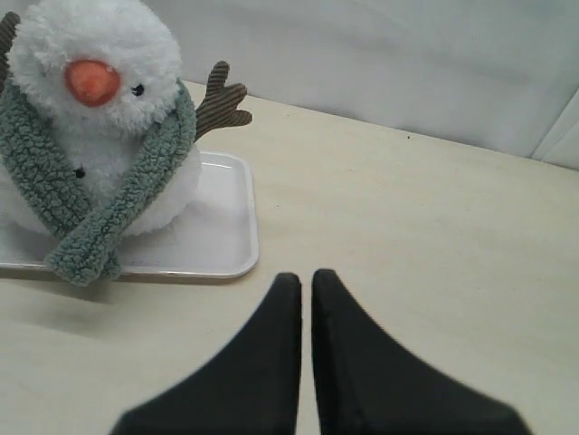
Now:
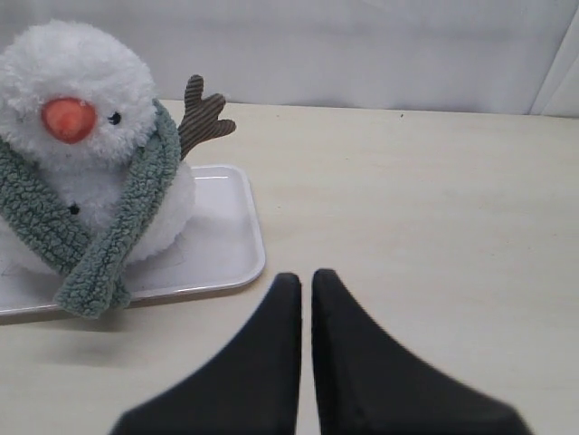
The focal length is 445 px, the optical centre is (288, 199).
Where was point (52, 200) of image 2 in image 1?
[59, 160]
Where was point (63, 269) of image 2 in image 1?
[59, 231]
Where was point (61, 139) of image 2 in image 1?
[80, 100]
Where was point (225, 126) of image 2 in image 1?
[242, 117]
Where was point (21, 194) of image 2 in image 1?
[29, 148]
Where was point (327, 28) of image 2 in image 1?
[351, 38]
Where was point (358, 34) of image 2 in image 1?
[380, 50]
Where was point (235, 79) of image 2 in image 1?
[252, 72]
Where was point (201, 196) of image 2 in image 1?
[202, 181]
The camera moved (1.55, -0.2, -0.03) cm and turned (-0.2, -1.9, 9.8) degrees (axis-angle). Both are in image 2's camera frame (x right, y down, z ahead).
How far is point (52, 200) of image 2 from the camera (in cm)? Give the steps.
Match in image 1: (59, 160)
Lens distortion: small
With the camera's turn undone = (59, 160) rotated by (0.2, 1.9, -9.8) degrees = (74, 197)
Shift in x = 74 - 52 = 22 px
Pixels from centre = 74 - 288 = -214 px
Depth = (focal length · move right - pixels from centre · move ahead) / shift = (445 · 1.55 - (-214) · (-0.03)) / 22 = (689.75 - 6.42) / 22 = 683.33 / 22 = 31.1 cm
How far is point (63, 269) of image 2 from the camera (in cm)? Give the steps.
Match in image 1: (59, 231)
Lens distortion: small
With the camera's turn undone = (59, 231) rotated by (0.2, 1.9, -9.8) degrees = (86, 266)
Shift in x = 86 - 63 = 23 px
Pixels from centre = 86 - 288 = -202 px
Depth = (focal length · move right - pixels from centre · move ahead) / shift = (445 · 1.55 - (-202) · (-0.03)) / 23 = (689.75 - 6.06) / 23 = 683.69 / 23 = 29.7 cm
